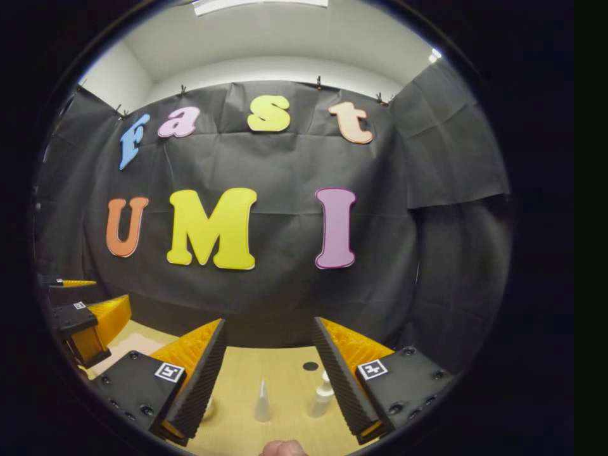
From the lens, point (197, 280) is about 70.7 centimeters away.
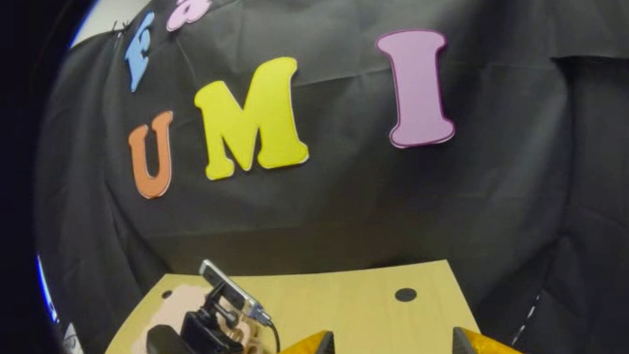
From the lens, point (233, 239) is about 96.1 centimeters away.
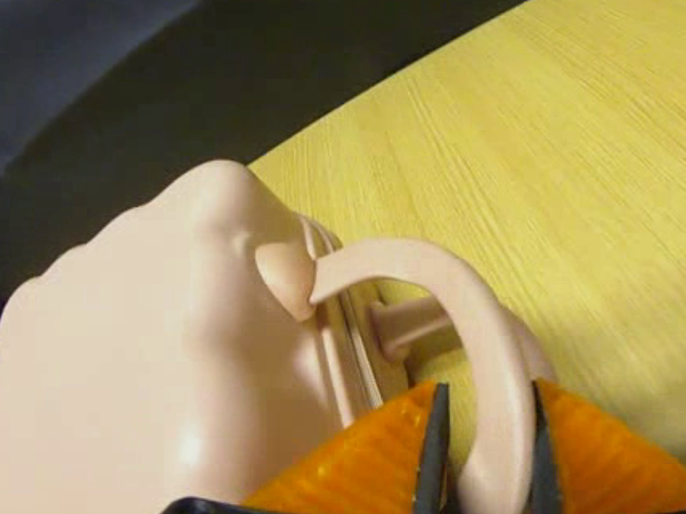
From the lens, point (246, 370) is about 14.0 centimeters away.
